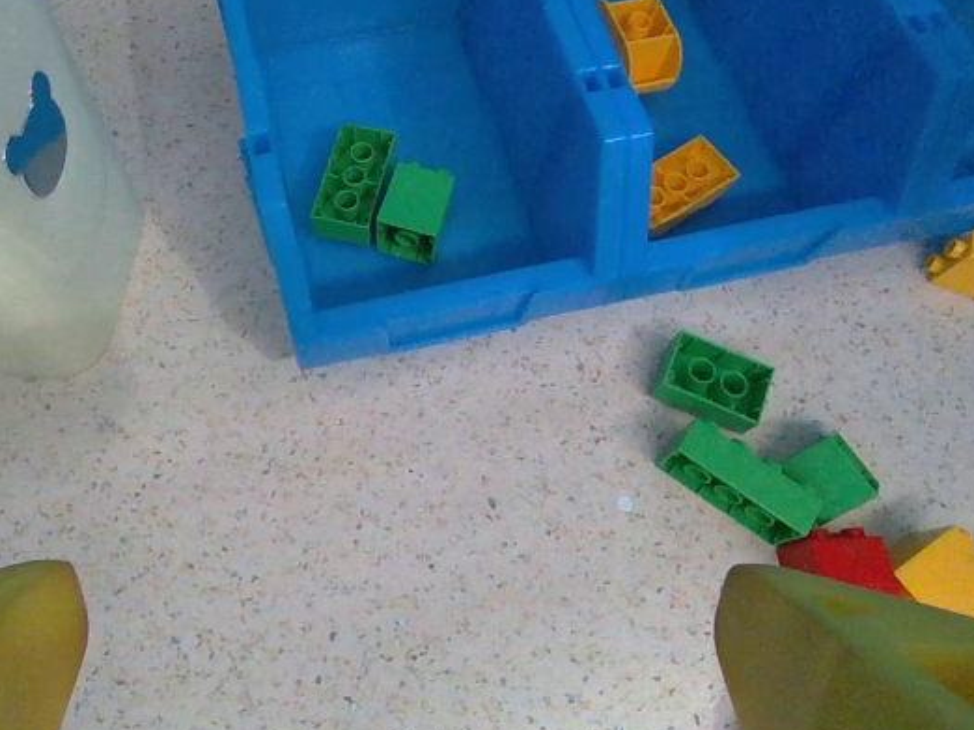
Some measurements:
Prompt: How far do the fingertips need to slide left or right to match up with the green lego near <711, 383>?
Response: Best guess: 0.152 metres right.

Prompt: what in-plane offset gets the end effector aligned with the blue tray near <430, 15> in the wrist cam view
Response: Adjust 0.019 metres right and 0.046 metres up.

Prompt: How far apart sideways are the gripper tips and the smaller green brick near <413, 211>, and in what direction?
Response: 0.007 metres right, approximately.

Prompt: Moving forward 0.4 metres along where it's aimed, does the hand stay short of the green lego near <711, 383>? Return a boolean.
Response: false

